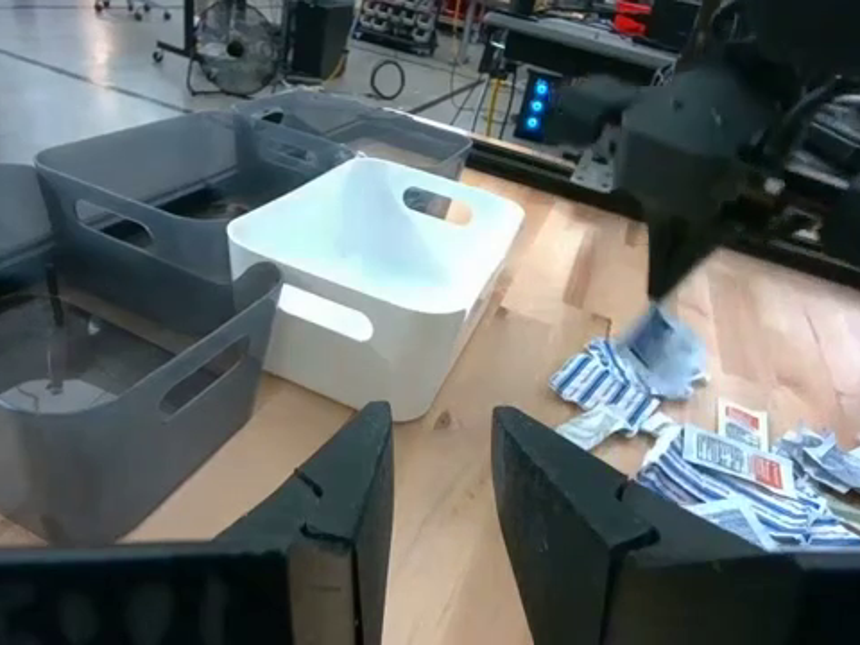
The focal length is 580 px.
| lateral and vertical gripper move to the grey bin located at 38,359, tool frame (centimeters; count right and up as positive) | (-22, -8) |
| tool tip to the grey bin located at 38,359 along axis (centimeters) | 22 |
